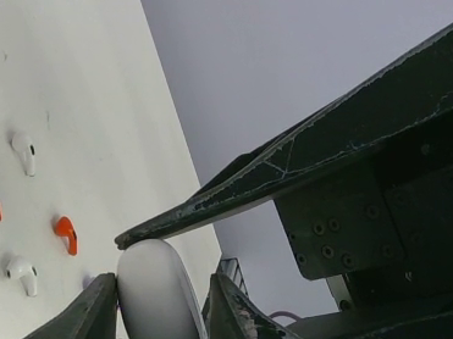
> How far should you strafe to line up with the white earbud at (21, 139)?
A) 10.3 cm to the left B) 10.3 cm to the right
A)
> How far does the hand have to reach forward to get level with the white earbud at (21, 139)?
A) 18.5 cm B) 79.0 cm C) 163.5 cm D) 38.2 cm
A)
